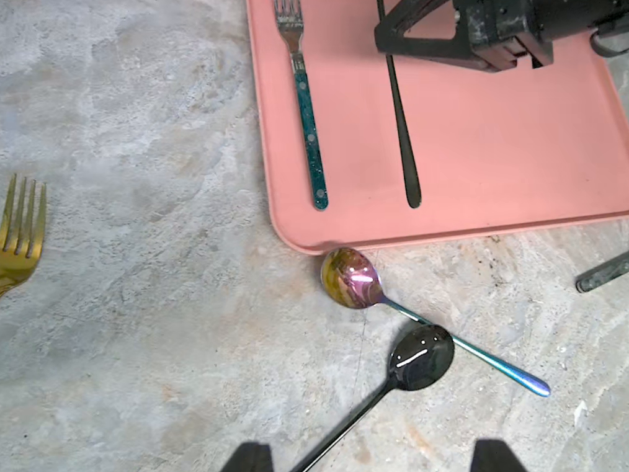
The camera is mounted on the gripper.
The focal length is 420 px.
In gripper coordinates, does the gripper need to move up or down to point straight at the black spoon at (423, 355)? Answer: Down
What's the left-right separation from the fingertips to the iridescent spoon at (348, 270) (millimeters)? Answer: 17 mm to the left
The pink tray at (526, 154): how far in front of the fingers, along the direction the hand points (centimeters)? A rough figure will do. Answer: Roughly 33 cm
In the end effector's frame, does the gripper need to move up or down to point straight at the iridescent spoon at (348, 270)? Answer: Down
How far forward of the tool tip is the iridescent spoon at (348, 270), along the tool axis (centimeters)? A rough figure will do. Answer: Roughly 19 cm
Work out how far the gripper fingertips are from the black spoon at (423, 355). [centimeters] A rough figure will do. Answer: Roughly 22 cm
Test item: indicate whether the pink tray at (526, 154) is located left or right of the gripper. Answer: Right
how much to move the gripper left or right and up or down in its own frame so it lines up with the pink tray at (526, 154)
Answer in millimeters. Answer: 150 mm to the right and 40 mm down
